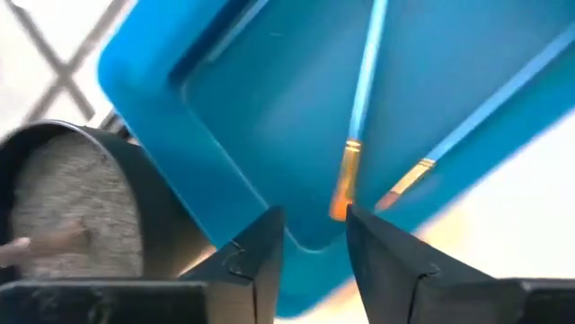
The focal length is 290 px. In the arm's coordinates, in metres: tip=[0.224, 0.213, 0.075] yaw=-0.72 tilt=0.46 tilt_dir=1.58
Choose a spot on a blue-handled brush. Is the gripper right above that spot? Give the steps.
Blue-handled brush: at (344, 194)
Going straight down, the gripper lands at: (346, 192)
Error right in the image: about -0.002 m
Error up in the image: about -0.001 m
Image right, in the arm's axes = (cos(yaw), sin(yaw)) = (cos(-0.72), sin(-0.72)) = (0.752, -0.659)
Image up, in the arm's axes = (-sin(yaw), cos(yaw)) = (0.659, 0.752)
Move = error right * image right + error up * image up = -0.002 * (0.752, -0.659) + (-0.001) * (0.659, 0.752) = (-0.002, 0.001) m
Target = tip + move = (0.224, 0.213) + (-0.002, 0.001) = (0.222, 0.214) m
Distance to move = sqrt((-0.002)^2 + 0.001^2) = 0.002 m
Lined up (within 0.02 m)? 0.002 < 0.02, so yes
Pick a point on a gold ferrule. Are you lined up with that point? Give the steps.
Gold ferrule: at (426, 163)
Going straight down, the gripper lands at: (346, 192)
Error right in the image: about 0.048 m
Error up in the image: about 0.018 m
Image right, in the arm's axes = (cos(yaw), sin(yaw)) = (cos(-0.72), sin(-0.72)) = (0.752, -0.659)
Image up, in the arm's axes = (-sin(yaw), cos(yaw)) = (0.659, 0.752)
Move = error right * image right + error up * image up = 0.048 * (0.752, -0.659) + 0.018 * (0.659, 0.752) = (0.048, -0.018) m
Target = tip + move = (0.224, 0.213) + (0.048, -0.018) = (0.272, 0.195) m
Distance to move = sqrt(0.048^2 + (-0.018)^2) = 0.051 m
Lined up (within 0.02 m)? 0.051 >= 0.02, so no
